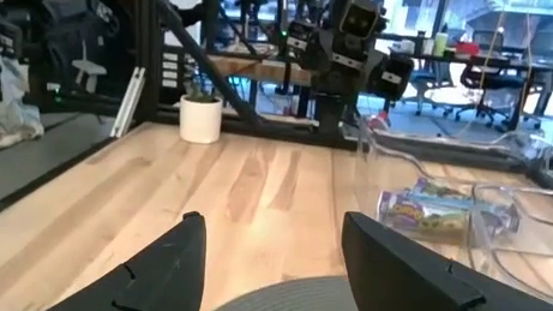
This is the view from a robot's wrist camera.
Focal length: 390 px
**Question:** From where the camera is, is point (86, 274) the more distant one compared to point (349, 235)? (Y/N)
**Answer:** Y

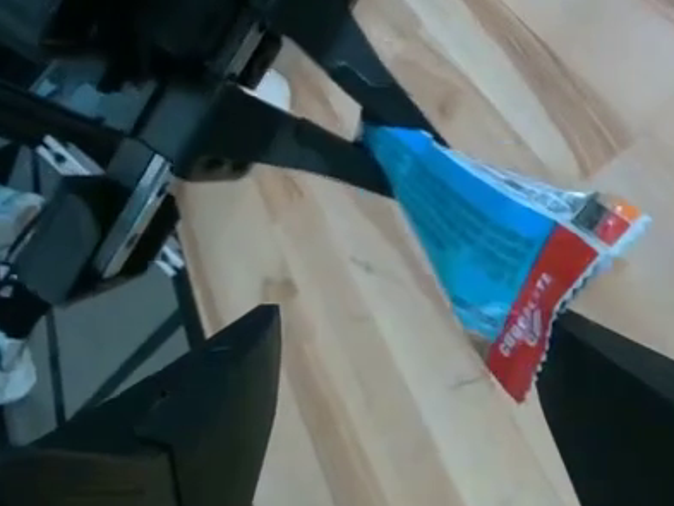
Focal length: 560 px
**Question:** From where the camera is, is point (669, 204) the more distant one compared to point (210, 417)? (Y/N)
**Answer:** Y

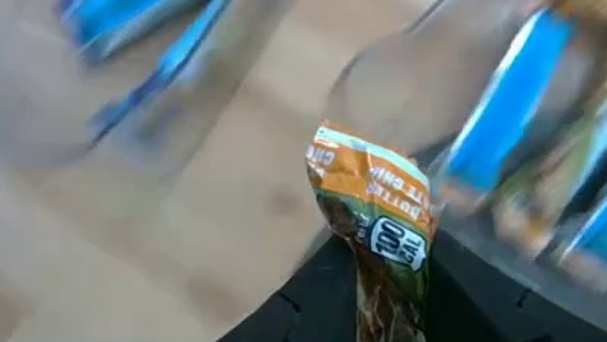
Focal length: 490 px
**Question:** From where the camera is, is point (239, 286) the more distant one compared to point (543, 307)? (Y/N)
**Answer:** Y

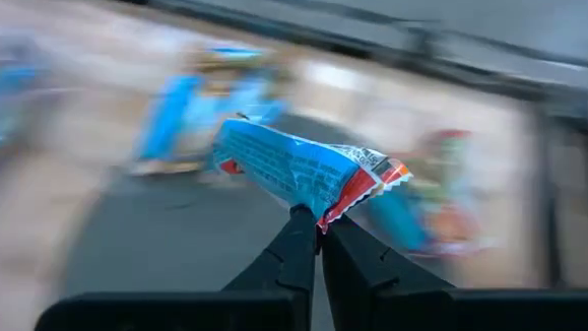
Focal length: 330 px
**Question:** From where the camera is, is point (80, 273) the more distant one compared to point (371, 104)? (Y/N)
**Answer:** N

